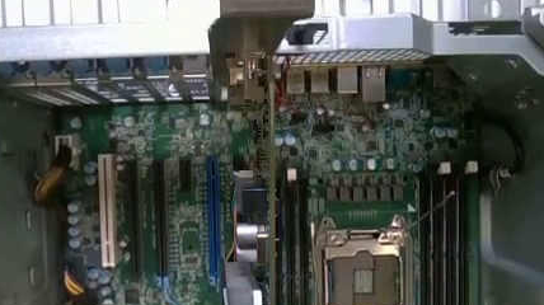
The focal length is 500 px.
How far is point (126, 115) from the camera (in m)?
0.386
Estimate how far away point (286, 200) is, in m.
0.382
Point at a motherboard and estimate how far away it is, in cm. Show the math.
Pixel: (154, 196)
Edges: (68, 229), (477, 234)
Span in pixels = sqrt((477 - 68)^2 + (234 - 229)^2) = 409 px
Physical span: about 31.7 cm
Depth = focal length * physical span / span in pixels = 500 * 31.7 / 409 = 38.8 cm
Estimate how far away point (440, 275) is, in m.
0.388
